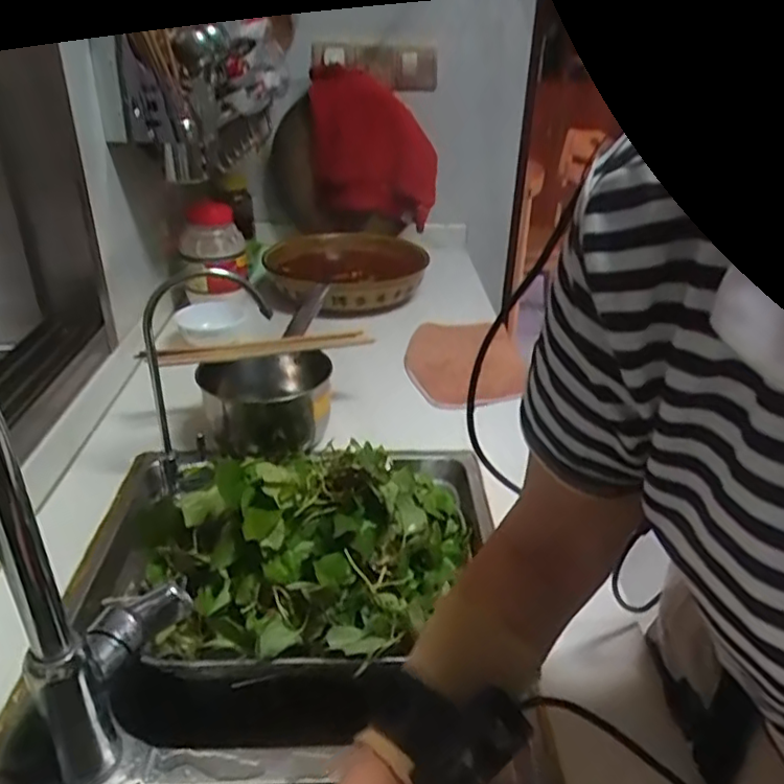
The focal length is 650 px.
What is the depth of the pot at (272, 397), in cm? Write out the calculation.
Edge pixels: (194, 375), (331, 375)
Actual size ≈ 17.3 cm
Size in the image = 331 − 194 = 137 px
Depth = focal length × actual size ÷ size in the image = 650 × 17.3 ÷ 137 = 82.1 cm
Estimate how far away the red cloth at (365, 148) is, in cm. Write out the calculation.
Edge pixels: (355, 68), (356, 213)
Actual size ≈ 31.1 cm
Size in the image = √((356 − 355)² + (213 − 68)²) = 145 px
Depth = focal length × actual size ÷ size in the image = 650 × 31.1 ÷ 145 = 139.4 cm
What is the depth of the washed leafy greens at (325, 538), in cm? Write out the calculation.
Edge pixels: (143, 542), (471, 542)
Actual size ≈ 31.7 cm
Size in the image = 471 − 143 = 328 px
Depth = focal length × actual size ÷ size in the image = 650 × 31.7 ÷ 328 = 62.8 cm
